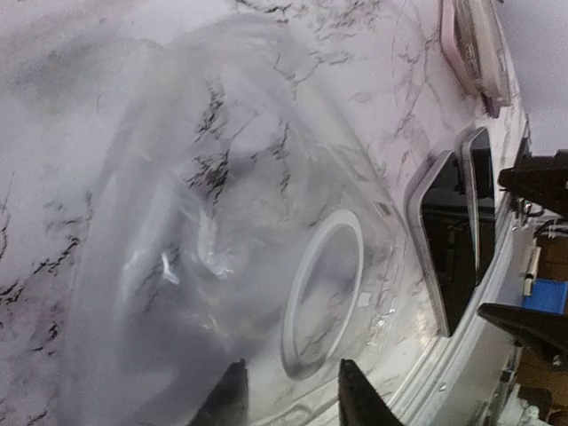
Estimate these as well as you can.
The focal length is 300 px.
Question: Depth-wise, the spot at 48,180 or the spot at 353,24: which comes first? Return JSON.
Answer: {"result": "spot at 48,180"}

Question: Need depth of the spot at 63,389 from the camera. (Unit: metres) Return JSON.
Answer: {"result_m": 0.066}

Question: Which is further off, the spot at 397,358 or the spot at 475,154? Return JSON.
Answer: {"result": "spot at 475,154"}

